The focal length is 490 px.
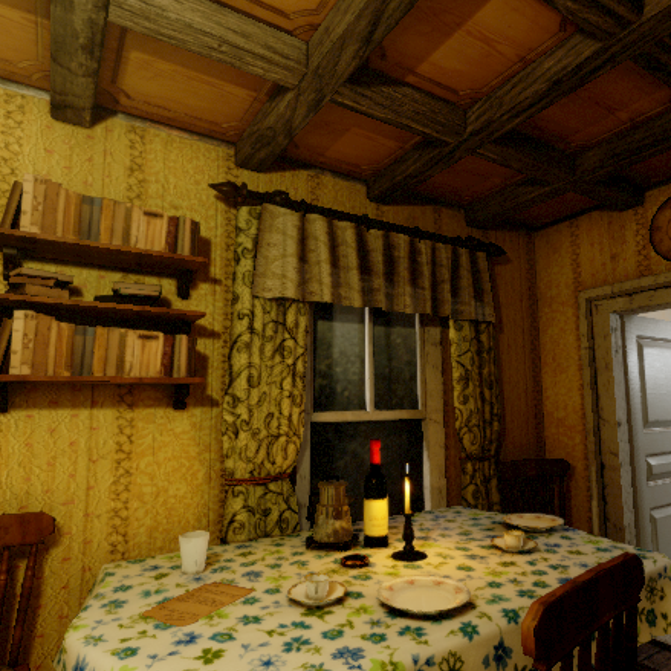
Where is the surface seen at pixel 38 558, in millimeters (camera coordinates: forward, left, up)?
(2088, 1205, -918)

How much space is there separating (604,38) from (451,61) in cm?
58

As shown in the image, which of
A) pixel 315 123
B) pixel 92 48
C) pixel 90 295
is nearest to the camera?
pixel 92 48

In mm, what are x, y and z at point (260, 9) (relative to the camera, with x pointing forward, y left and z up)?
(1816, 260, 1170)

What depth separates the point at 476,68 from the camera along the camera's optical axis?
207 cm

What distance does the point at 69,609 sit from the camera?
211 cm

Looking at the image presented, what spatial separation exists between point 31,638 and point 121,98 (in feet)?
7.69

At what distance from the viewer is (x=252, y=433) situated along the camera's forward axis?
95.1 inches

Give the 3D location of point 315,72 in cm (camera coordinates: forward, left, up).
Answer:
(195, 7, 103)

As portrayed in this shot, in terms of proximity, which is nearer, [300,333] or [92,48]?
[92,48]

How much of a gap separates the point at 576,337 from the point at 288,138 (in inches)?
97.7

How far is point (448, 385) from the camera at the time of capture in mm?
3269

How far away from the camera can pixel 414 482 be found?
311 cm

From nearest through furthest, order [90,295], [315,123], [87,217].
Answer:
[87,217] < [90,295] < [315,123]

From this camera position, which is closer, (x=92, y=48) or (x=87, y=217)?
(x=92, y=48)

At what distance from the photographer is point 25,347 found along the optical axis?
1960 mm

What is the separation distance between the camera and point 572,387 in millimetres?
3499

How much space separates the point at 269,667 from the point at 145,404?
4.76 ft

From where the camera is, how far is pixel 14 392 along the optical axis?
2.13 m

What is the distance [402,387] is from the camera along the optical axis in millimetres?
3156

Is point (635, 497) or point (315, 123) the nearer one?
point (315, 123)

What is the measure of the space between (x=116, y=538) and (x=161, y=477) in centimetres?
30

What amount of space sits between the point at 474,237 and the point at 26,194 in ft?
8.20
